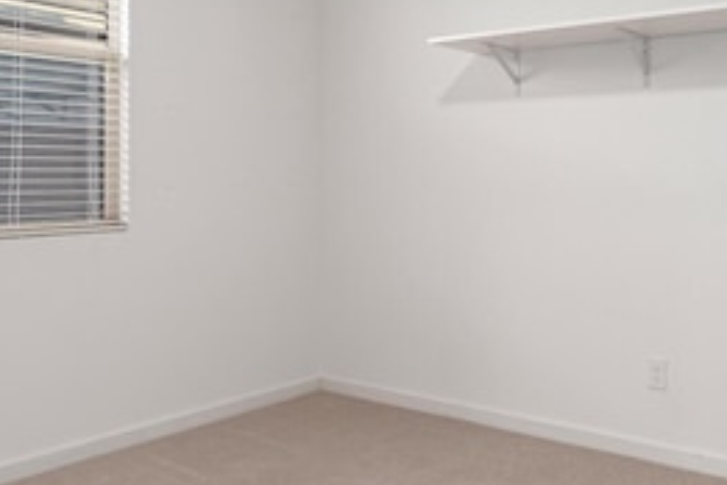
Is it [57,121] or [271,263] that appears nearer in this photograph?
[57,121]

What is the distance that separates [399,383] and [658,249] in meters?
1.51

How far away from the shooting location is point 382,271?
4.35m

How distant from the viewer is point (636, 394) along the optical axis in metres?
3.48

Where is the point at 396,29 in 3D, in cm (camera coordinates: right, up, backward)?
(17, 105, -418)

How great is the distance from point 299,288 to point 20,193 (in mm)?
1538

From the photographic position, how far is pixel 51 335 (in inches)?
138

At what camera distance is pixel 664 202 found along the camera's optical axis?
3.34 meters

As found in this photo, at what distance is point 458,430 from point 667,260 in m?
1.21

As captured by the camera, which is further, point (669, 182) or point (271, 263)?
point (271, 263)

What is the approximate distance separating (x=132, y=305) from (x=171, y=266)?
0.80 feet

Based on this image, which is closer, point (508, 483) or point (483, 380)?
point (508, 483)

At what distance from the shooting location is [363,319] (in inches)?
175

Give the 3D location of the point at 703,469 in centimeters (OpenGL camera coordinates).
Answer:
(128, -85, -329)

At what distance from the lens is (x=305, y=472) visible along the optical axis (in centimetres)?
342

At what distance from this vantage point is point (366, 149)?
172 inches

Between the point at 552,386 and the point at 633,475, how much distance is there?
0.55 m

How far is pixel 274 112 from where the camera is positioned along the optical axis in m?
4.30

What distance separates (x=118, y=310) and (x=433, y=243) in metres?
1.43

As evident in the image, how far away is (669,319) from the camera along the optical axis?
336 centimetres

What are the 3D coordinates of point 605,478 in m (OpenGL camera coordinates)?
(0.91, -0.86, -3.28)
